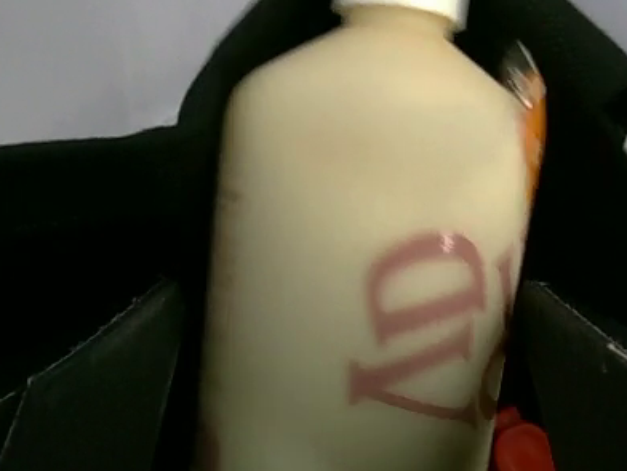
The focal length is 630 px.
Distance of the surface at (376, 255) from camera < 20 cm? yes
Find which of the cream pump bottle seen at (360, 199) and the surface at (32, 468) lies farther from the camera. Answer in a sentence. Between the cream pump bottle seen at (360, 199) and the surface at (32, 468), the more distant from the lens is the cream pump bottle seen at (360, 199).
What is the distance between the cream pump bottle seen at (360, 199) and the red cap seen at (512, 460), measured point to point? No need to be exact. Answer in a sentence. distance from the cream pump bottle seen at (360, 199) to the red cap seen at (512, 460) is roughly 11 cm
Range to the red cap seen at (512, 460)? No need to be exact. Answer in a sentence. The camera is separated from the red cap seen at (512, 460) by 18 cm.
